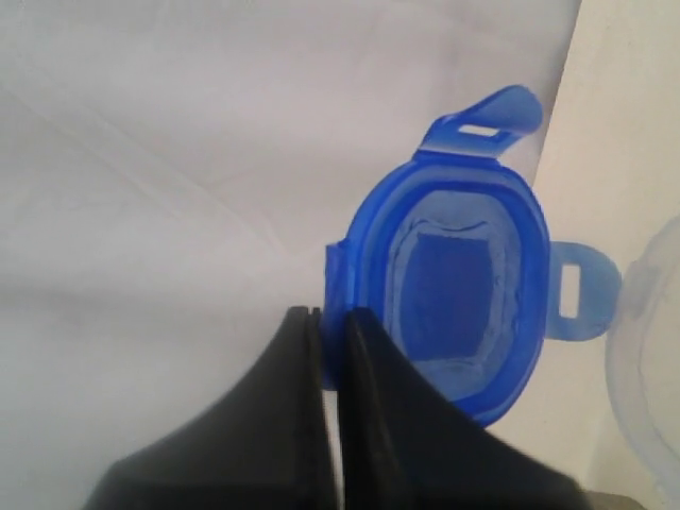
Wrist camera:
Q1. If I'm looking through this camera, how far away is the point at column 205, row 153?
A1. 43.8 cm

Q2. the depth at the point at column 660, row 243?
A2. 36.0 cm

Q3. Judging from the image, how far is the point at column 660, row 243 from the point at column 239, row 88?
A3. 33.5 cm

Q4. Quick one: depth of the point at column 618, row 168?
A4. 40.8 cm

